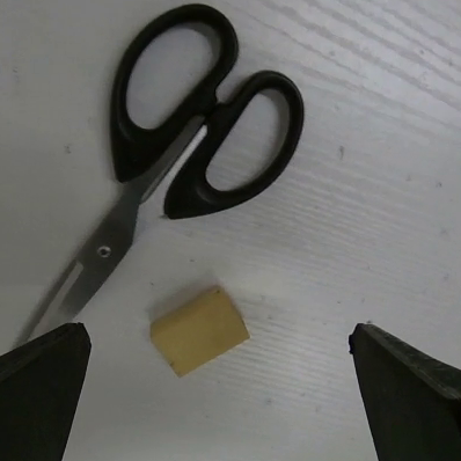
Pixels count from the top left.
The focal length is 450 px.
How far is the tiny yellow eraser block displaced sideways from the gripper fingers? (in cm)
0.7 cm left
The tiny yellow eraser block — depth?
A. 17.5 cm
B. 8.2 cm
A
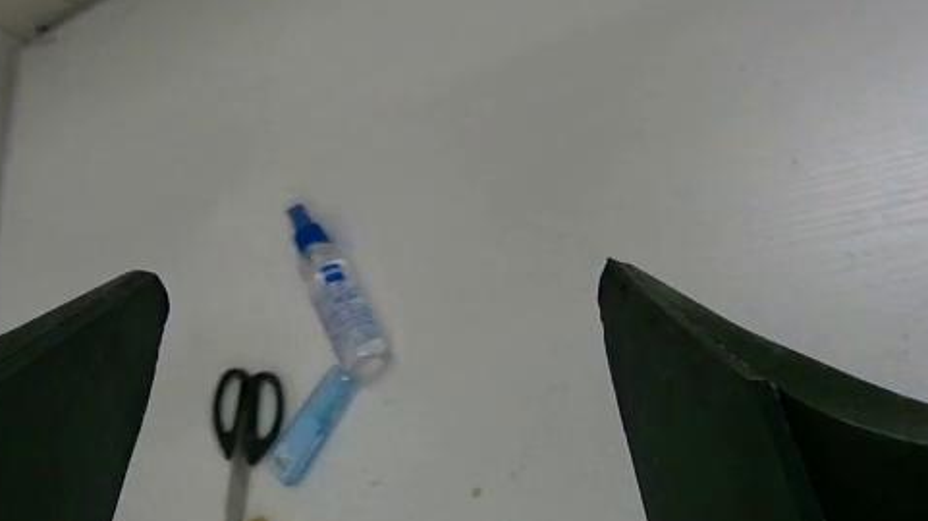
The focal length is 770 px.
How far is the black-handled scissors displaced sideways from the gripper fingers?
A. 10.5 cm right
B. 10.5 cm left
B
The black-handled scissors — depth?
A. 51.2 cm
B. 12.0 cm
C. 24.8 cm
A
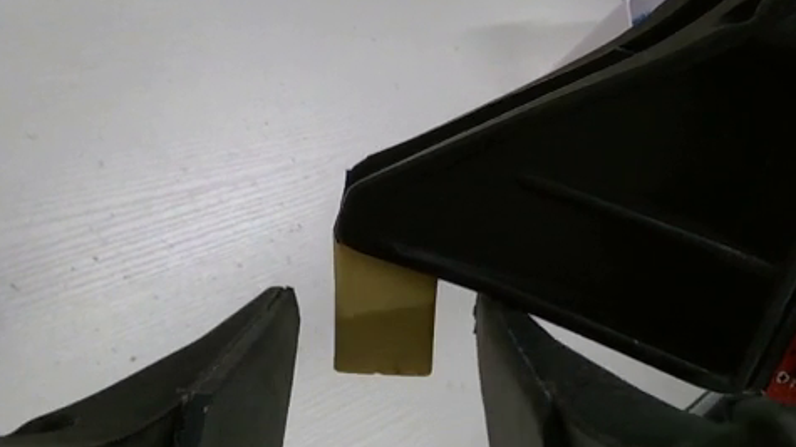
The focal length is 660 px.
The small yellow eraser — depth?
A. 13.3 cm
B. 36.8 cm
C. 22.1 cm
A
